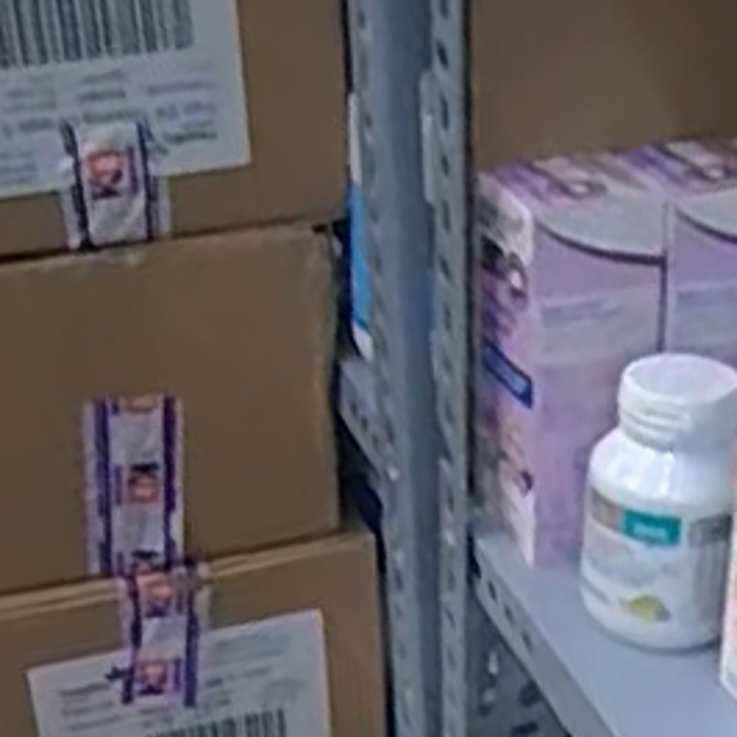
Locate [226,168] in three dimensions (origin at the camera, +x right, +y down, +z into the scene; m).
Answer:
(-0.061, -0.085, 0.678)

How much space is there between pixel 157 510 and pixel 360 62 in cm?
23.8

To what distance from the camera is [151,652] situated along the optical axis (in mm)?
755

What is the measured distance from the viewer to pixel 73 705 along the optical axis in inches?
29.84

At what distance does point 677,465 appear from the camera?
482 millimetres

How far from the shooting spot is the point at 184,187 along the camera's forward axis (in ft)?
2.223

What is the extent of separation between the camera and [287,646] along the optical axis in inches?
30.35

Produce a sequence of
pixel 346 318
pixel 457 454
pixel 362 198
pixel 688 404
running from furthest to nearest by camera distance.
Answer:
pixel 346 318 > pixel 362 198 > pixel 457 454 > pixel 688 404

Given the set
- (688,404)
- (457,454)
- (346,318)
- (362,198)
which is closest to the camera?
(688,404)

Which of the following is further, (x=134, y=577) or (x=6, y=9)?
(x=134, y=577)

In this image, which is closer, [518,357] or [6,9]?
[518,357]

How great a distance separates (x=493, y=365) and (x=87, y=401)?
225mm

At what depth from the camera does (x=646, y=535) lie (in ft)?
1.617

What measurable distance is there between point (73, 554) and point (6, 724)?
0.101 m

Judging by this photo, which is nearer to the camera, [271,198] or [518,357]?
[518,357]

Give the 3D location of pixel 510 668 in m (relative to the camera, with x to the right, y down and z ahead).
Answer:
(0.063, 0.132, 0.672)

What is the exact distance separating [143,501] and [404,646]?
144mm

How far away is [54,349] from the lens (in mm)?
693

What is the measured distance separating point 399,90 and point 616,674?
23.5 centimetres

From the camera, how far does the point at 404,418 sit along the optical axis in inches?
24.89

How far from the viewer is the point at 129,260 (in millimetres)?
690

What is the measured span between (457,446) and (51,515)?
0.228 m

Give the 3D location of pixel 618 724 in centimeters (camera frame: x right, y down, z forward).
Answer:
(8.4, 12.0, 51.2)
